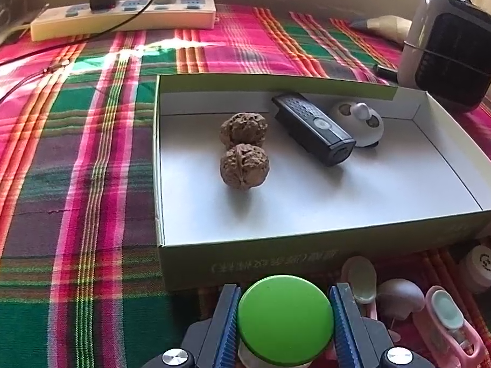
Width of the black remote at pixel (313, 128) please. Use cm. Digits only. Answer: 2.9
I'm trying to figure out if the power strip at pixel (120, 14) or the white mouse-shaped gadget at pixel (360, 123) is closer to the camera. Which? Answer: white mouse-shaped gadget
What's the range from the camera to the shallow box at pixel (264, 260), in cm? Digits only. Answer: 14.5
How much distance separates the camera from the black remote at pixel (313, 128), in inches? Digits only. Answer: 8.6
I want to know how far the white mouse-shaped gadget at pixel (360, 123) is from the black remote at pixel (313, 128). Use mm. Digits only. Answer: 51
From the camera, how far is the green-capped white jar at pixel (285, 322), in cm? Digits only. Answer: 10.4
